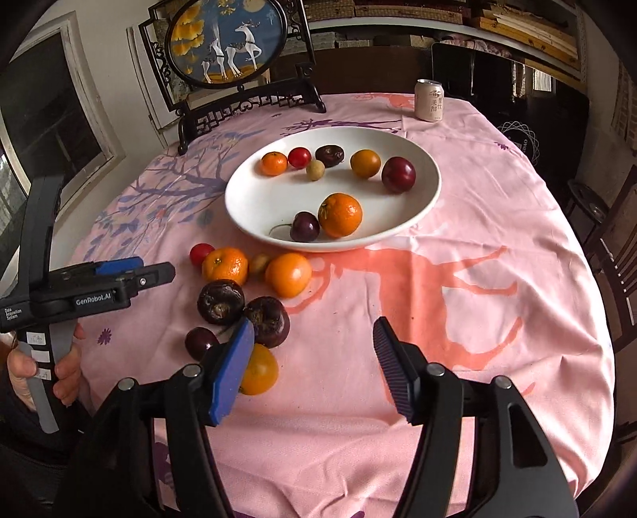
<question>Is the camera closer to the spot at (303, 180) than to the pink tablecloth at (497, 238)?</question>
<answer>No</answer>
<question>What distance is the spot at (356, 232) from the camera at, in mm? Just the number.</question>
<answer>240</answer>
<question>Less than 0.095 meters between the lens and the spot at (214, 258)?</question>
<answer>No</answer>
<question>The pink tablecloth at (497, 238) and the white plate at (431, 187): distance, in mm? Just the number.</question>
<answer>92</answer>
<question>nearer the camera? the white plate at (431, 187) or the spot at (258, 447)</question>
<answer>spot at (258, 447)</answer>
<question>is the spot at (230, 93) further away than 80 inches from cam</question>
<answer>No</answer>
